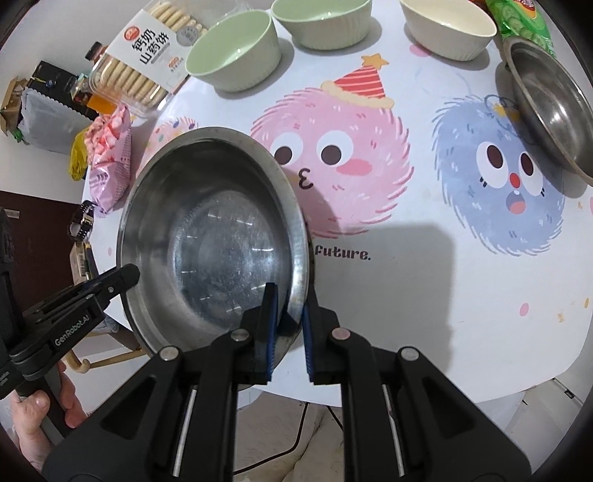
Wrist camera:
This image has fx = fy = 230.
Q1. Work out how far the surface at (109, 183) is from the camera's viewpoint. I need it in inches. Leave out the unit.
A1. 9.8

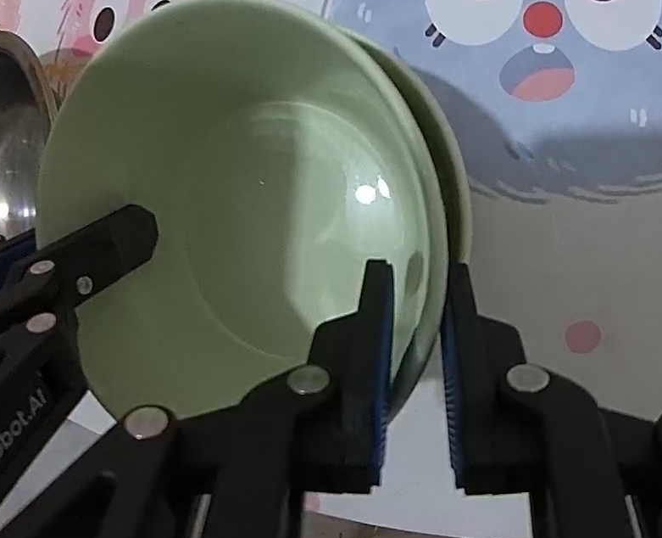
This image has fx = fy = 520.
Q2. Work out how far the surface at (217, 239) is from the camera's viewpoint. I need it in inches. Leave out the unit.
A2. 6.8

